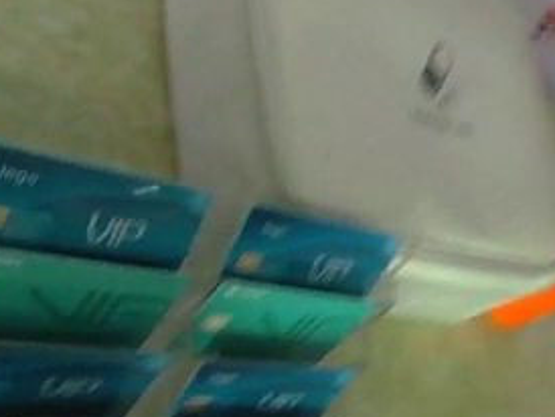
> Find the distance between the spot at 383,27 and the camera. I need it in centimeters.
The spot at 383,27 sits about 46.6 centimeters away.
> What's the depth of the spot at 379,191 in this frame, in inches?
That's 16.3 inches.
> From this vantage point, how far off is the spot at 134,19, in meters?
The camera is 0.483 meters from the spot at 134,19.
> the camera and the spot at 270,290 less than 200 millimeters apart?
Nope
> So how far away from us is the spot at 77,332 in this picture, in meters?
It's 0.317 meters away.
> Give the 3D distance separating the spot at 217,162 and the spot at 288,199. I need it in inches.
Roughly 2.1 inches.
